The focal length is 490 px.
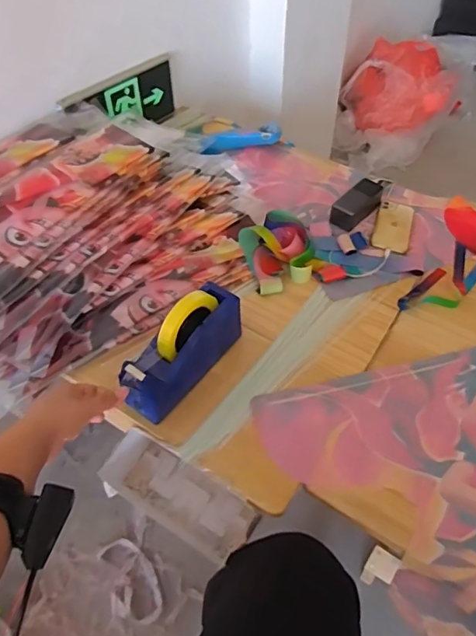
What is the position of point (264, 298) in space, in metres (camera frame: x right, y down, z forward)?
(0.049, -0.036, 0.875)

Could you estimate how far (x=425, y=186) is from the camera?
6.514ft

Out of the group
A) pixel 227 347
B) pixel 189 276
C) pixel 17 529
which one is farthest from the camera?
pixel 189 276

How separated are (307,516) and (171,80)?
113.8cm

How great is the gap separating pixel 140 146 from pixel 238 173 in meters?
0.23

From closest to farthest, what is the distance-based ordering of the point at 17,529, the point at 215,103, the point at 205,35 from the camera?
the point at 17,529 → the point at 205,35 → the point at 215,103

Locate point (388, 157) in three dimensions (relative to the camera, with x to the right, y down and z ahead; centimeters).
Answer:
(64.3, -68.5, 198.7)

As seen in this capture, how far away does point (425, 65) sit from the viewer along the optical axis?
1.88 metres

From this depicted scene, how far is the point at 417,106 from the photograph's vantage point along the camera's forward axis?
1.87 m

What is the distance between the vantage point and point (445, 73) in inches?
76.05

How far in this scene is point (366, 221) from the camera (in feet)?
3.27

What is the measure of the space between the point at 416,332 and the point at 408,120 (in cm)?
140.5

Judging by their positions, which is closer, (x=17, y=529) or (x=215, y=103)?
(x=17, y=529)

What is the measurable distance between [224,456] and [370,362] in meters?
0.28

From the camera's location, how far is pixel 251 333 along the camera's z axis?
83.1 centimetres

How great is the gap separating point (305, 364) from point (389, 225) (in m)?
0.39

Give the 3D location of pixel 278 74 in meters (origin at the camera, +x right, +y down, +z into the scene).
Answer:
(0.123, -0.746, 1.426)

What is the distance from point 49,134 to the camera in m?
0.92

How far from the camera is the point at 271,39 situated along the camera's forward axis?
1353mm

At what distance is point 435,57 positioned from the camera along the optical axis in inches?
74.10

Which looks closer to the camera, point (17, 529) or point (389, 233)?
point (17, 529)

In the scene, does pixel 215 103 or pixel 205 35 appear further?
pixel 215 103

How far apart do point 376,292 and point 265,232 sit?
0.25 meters
